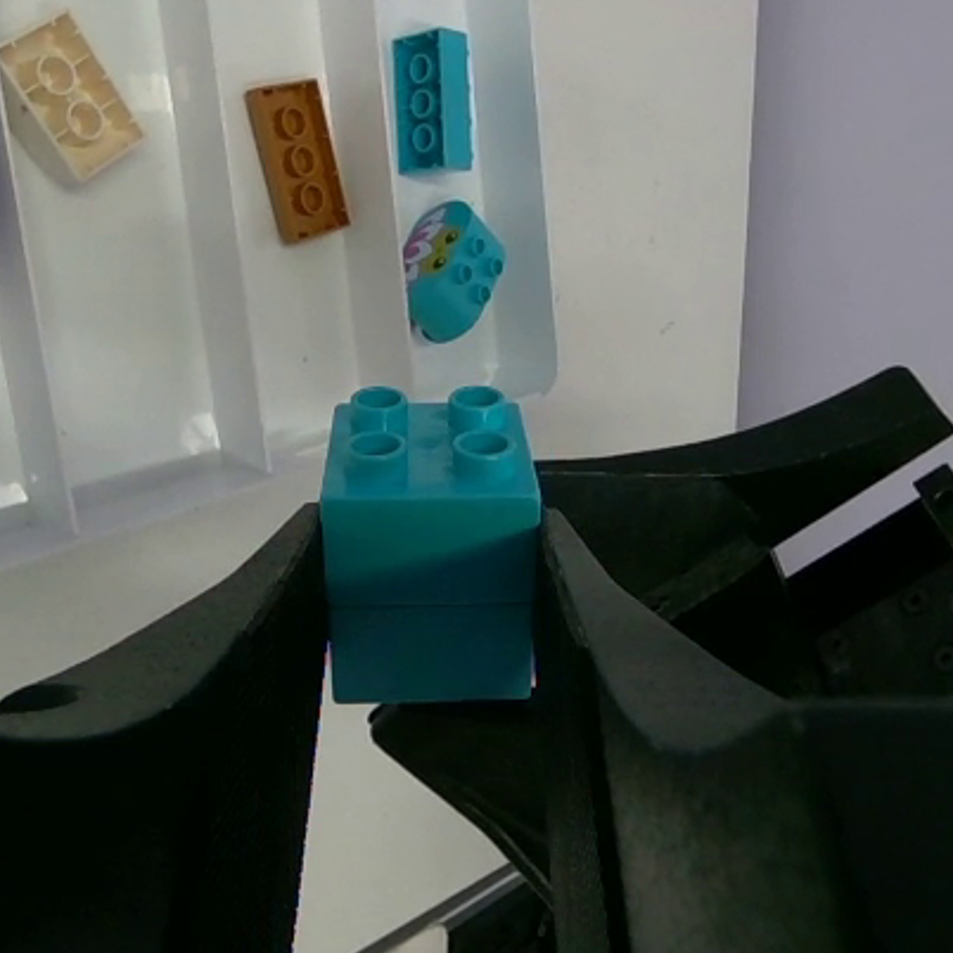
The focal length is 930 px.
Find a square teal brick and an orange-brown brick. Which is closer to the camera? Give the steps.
Square teal brick: pixel (432, 544), depth ≈ 13.3 cm
Orange-brown brick: pixel (297, 157), depth ≈ 39.4 cm
Compare the depths: 13.3 < 39.4
Answer: square teal brick
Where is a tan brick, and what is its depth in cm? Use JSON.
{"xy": [72, 93], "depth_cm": 30.5}
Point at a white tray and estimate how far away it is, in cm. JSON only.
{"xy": [226, 264], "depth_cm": 36.7}
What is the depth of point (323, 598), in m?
0.132
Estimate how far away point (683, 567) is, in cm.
20.2
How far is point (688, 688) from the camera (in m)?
0.079
